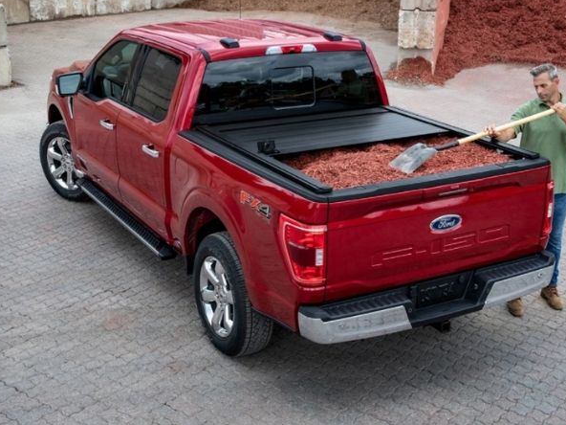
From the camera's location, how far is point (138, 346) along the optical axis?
5800 mm

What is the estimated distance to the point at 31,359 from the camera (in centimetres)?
562

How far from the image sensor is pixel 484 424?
16.1ft

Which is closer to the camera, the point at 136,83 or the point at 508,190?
the point at 508,190

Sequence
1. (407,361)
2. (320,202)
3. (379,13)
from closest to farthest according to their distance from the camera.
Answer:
(320,202)
(407,361)
(379,13)

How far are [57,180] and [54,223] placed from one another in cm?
74

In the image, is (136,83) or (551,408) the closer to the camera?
(551,408)

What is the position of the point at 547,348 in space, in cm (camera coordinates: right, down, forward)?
(188, 97, 585)

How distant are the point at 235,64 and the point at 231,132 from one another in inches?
22.7

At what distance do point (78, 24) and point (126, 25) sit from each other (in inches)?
42.5

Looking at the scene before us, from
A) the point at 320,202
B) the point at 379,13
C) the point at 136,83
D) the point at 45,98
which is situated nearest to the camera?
the point at 320,202

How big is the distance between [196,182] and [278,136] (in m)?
0.71

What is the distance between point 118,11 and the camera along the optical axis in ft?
68.0

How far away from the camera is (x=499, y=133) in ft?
20.2

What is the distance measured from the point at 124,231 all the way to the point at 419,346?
129 inches

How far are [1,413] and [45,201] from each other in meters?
3.87

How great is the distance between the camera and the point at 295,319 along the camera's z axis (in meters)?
4.77

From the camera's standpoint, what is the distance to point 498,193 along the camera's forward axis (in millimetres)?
5061

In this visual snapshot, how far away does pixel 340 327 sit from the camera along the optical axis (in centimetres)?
464

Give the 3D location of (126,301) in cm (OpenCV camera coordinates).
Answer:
(-121, 69, 647)

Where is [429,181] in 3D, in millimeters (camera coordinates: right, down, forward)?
(849, -180, 4770)

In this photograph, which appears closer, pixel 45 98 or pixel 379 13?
pixel 45 98

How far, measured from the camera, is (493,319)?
20.6 ft
